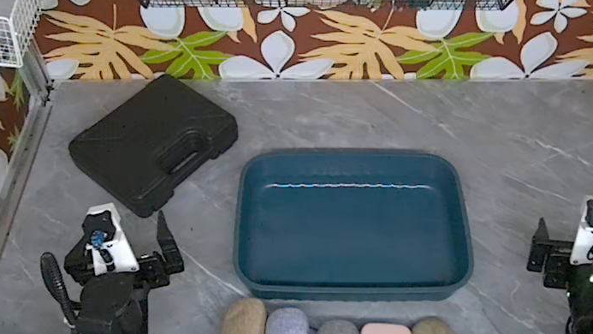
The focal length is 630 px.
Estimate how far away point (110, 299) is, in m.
0.68
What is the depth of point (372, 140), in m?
1.15
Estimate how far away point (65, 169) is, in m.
1.09
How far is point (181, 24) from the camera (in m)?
1.17
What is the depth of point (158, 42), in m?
1.20
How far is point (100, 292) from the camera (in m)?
0.69
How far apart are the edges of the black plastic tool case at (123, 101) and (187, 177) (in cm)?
18.6
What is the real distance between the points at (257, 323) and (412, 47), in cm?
61.9
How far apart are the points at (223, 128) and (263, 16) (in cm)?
22.7
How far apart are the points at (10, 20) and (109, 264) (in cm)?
32.3
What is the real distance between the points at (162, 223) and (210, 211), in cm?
21.6
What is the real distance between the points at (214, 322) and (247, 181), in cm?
22.3
